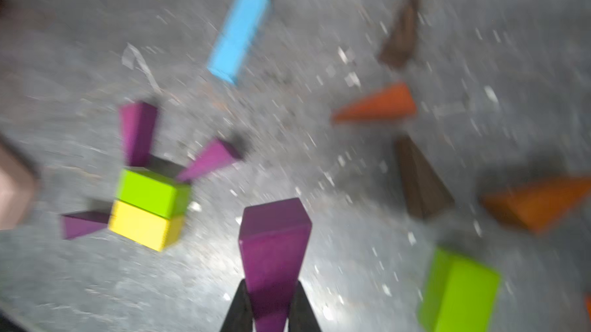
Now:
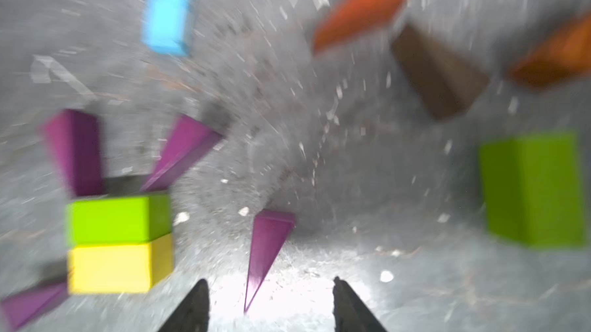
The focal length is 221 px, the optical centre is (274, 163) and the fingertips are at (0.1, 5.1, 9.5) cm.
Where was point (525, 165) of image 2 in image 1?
[453, 282]
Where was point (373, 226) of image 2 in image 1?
[330, 272]
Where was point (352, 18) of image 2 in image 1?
[365, 112]
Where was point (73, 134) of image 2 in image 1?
[139, 121]
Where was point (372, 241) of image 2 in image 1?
[325, 281]
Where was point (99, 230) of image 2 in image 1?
[138, 196]
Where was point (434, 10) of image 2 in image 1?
[441, 124]
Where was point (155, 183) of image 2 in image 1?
[185, 178]
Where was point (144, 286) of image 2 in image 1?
[156, 246]
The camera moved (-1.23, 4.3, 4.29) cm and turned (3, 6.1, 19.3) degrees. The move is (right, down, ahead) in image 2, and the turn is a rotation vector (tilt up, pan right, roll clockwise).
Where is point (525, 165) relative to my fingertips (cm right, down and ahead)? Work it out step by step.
In image 1: (453, 282)
Lens distortion: small
Without the rotation = (453, 282) rotated by (-3, -6.1, -19.3) degrees = (449, 228)
Disparity in x = 449 - 525 = -76 px
Pixels from centre = 449 - 274 = 175 px
Depth = (focal length * move right - pixels from centre * move ahead) / disparity = (221 * (-1.23) - 175 * 4.29) / (-76) = (-271.83 - 750.75) / (-76) = -1022.58 / (-76) = 13.5 cm
Right of the camera = (x - centre x) * depth / focal length = (525 - 274) * 13.5 / 221 = 15.3 cm
Down from the camera = (y - centre y) * depth / focal length = (165 - 163) * 13.5 / 221 = 0.1 cm
From the fingertips = (right, down, depth) - fingertips = (15.3, 0.1, 13.5) - (0.1, 5.1, 9.5) = (15.2, -5.0, 4.0) cm
If I closed now, would that point be between the fingertips? no
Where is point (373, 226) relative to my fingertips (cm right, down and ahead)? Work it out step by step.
In image 1: (330, 272)
Lens distortion: small, but non-square pixels can throw off triangulation
Estimated depth ≈ 16.4 cm
Right of the camera ≈ 7.4 cm
Down from the camera ≈ 4.4 cm
From the fingertips = (right, down, depth) - fingertips = (7.4, 4.4, 16.4) - (0.1, 5.1, 9.5) = (7.3, -0.7, 6.9) cm
If I closed now, would that point be between the fingertips? no
